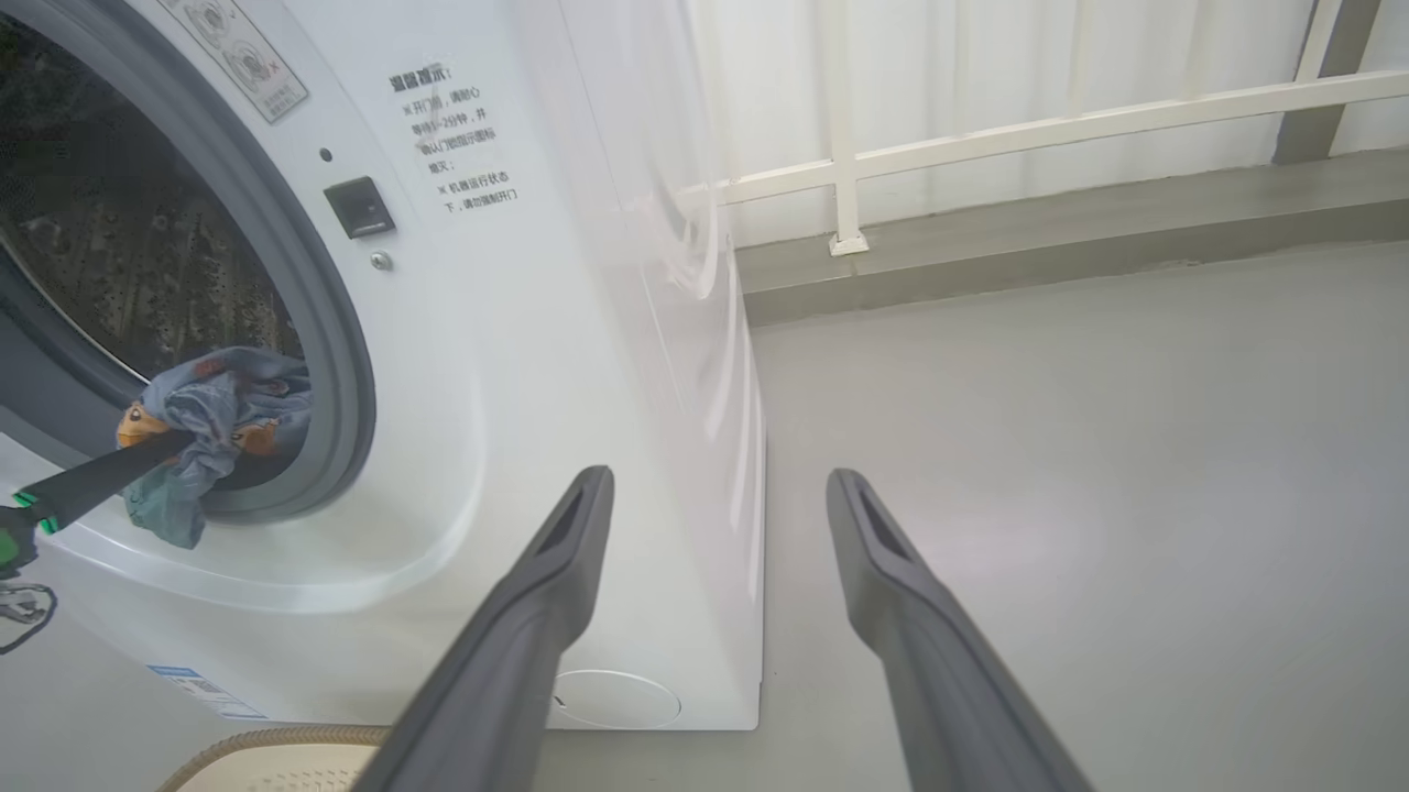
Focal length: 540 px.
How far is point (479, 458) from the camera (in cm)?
28.2
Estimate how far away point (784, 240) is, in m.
1.199
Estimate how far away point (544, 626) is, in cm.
7.5
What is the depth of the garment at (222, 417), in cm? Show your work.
True size ≈ 13.1 cm
Opposite edges: (127, 505), (288, 357)
Size in pixels = sqrt((288 - 127)^2 + (505 - 357)^2) = 219 px
Distance from the camera = focal length * true size / size in pixels = 540 * 13.1 / 219 = 32.3 cm
